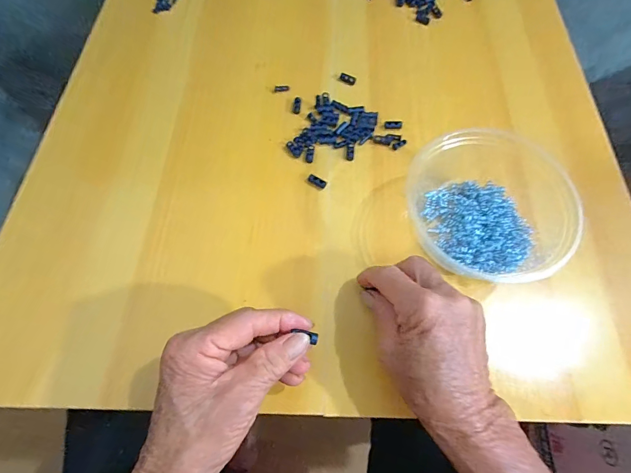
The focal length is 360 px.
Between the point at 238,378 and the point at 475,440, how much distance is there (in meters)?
0.147

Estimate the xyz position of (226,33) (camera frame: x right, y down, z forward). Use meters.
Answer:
(-0.110, -0.254, 0.455)

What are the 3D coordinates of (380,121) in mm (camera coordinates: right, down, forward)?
(70, -124, 384)

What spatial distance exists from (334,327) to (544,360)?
1.914ft

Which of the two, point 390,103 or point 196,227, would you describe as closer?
point 196,227

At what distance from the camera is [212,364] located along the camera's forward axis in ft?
0.710

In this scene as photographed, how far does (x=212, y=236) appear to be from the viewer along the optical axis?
0.338 meters

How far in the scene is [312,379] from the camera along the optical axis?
11.13 inches

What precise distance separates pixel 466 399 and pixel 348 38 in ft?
1.365

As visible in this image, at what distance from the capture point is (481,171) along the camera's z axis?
36.3 cm

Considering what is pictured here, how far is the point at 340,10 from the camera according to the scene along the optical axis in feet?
1.529

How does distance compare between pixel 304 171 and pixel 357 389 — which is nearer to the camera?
pixel 357 389

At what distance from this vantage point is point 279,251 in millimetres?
327

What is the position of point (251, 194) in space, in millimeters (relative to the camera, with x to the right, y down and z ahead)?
(-62, -41, 355)

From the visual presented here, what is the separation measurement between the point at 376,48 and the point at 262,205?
9.95 inches

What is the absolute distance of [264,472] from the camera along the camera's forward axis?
670 millimetres

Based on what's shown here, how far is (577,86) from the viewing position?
15.88 inches

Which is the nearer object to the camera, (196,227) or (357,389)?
(357,389)

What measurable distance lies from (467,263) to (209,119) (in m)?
0.300

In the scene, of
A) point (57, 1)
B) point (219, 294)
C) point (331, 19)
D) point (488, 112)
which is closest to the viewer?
point (219, 294)

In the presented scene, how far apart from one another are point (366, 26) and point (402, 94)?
120 millimetres

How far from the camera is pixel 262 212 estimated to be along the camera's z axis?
13.62 inches

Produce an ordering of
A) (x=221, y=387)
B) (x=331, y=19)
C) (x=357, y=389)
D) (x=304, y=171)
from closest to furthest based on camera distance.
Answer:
(x=221, y=387) < (x=357, y=389) < (x=304, y=171) < (x=331, y=19)
